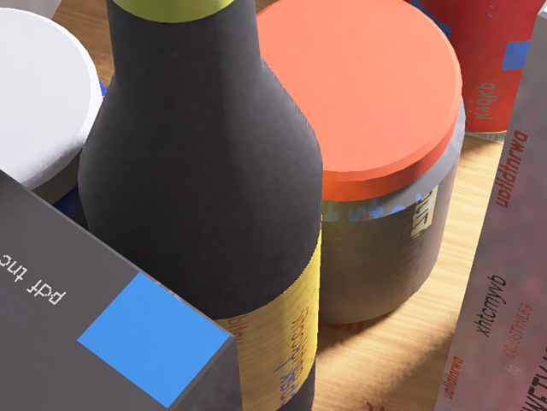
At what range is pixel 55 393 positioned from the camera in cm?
22.5

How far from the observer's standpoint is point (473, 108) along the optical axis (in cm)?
46.2

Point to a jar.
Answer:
(372,140)

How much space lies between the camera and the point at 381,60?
1.243 ft

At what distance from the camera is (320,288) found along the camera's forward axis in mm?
413

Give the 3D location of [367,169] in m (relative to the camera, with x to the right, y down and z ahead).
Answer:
(0.027, -0.010, 0.360)

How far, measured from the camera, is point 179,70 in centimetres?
25.2

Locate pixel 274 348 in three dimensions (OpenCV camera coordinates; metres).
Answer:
(0.000, 0.039, 0.345)

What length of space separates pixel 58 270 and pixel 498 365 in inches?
6.28

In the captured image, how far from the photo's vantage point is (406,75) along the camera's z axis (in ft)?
1.233

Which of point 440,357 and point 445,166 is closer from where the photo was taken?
point 445,166

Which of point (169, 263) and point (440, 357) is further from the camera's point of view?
point (440, 357)

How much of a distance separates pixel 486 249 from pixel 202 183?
0.076 metres

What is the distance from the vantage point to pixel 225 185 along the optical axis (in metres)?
0.280

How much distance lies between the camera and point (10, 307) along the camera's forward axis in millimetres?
233

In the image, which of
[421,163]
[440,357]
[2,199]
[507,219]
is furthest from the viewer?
[440,357]

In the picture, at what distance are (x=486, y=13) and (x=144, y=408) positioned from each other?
23.5 centimetres

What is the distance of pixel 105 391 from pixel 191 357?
16 mm
